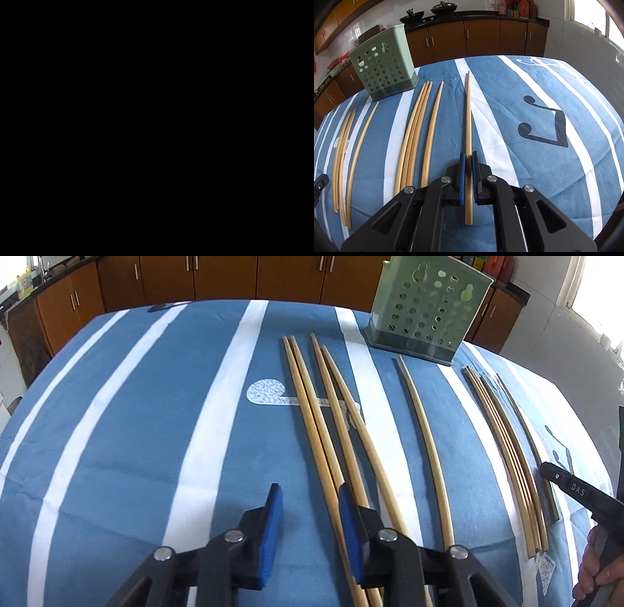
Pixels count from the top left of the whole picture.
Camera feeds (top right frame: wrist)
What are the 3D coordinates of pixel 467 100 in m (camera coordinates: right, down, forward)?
(-0.002, -0.041, 0.186)

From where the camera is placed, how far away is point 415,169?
0.406ft

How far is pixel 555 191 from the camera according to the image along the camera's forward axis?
0.302ft

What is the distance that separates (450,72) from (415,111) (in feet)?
0.444

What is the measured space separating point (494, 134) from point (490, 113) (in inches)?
1.43

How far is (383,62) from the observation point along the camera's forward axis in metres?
0.163

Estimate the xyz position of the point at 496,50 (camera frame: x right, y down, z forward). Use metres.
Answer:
(0.339, -0.913, 1.206)

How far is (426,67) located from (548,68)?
0.359 meters

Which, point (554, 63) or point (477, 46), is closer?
point (554, 63)

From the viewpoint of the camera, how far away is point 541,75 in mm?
242

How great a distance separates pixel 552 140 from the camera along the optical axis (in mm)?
132

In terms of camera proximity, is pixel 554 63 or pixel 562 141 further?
pixel 554 63

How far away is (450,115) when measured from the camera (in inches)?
6.74

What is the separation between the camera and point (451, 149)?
0.138 meters

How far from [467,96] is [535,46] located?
169.2 cm

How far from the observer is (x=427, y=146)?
13.6 cm
